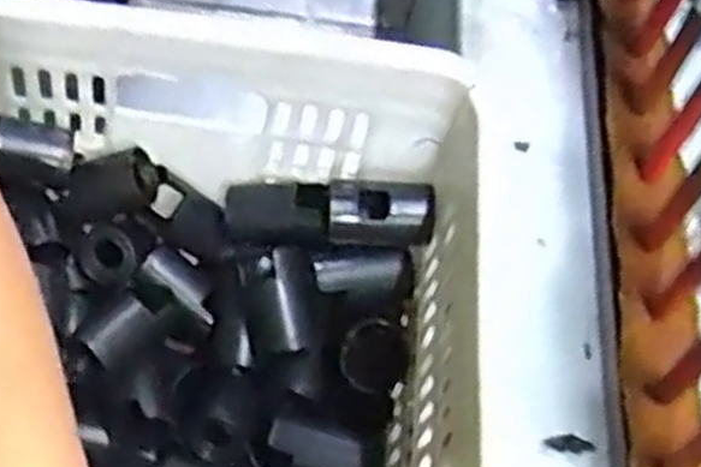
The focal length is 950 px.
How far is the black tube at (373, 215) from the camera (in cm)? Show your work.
Endpoints: (326, 214), (433, 217)
True span ~ 6.8 cm
Apparent span = sqrt((433 - 326)**2 + (217 - 214)**2) = 107 px
Depth = focal length * true span / apparent span = 950 * 6.8 / 107 = 60.4 cm
